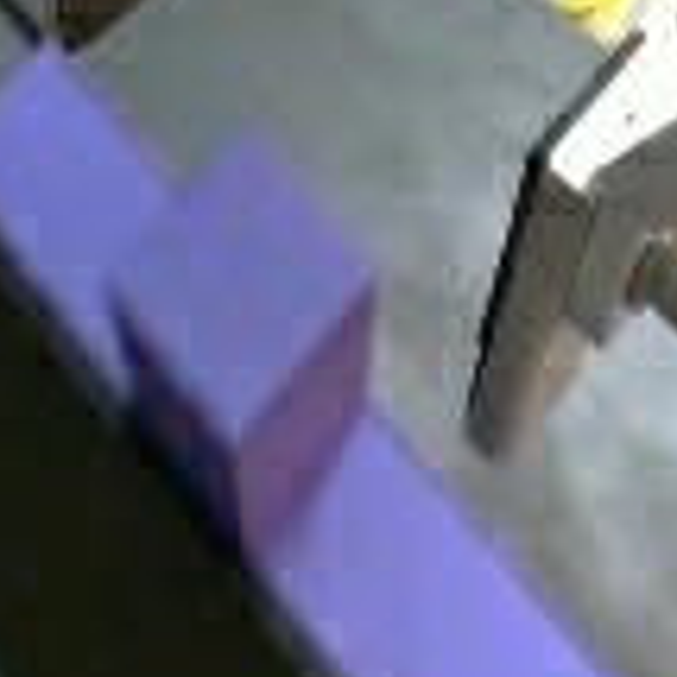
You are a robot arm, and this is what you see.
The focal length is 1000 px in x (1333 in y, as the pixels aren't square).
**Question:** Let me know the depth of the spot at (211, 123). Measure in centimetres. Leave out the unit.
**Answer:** 45.9

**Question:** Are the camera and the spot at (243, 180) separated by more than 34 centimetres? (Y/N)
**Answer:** N

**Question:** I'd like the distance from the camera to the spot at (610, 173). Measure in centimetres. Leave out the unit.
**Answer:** 10.2

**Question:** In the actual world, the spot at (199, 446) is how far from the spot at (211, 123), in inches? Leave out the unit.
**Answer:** 12.6

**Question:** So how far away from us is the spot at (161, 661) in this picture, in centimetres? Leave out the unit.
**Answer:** 16.9

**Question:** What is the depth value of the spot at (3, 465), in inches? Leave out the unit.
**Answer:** 7.2

